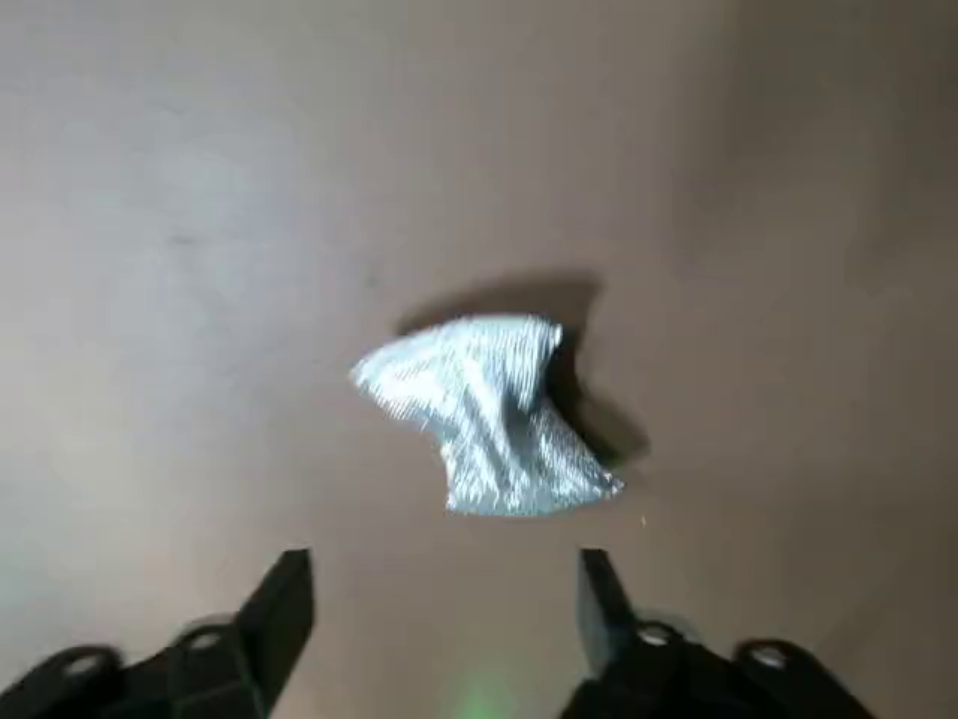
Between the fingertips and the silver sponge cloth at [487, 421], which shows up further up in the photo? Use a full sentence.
The silver sponge cloth at [487, 421] is further up in the photo.
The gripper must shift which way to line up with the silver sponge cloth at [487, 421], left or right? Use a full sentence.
Aligning the TCP with the silver sponge cloth at [487, 421] requires a shift to the right.
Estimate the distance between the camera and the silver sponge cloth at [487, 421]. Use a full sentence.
The z-distance from the camera to the silver sponge cloth at [487, 421] is 267 mm.
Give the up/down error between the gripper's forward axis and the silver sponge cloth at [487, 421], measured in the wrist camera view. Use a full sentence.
In the eye-in-hand camera, the up/down gap between the gripper's aim and the silver sponge cloth at [487, 421] is 14 mm up.
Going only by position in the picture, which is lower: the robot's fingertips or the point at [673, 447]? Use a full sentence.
The robot's fingertips are lower in the picture.
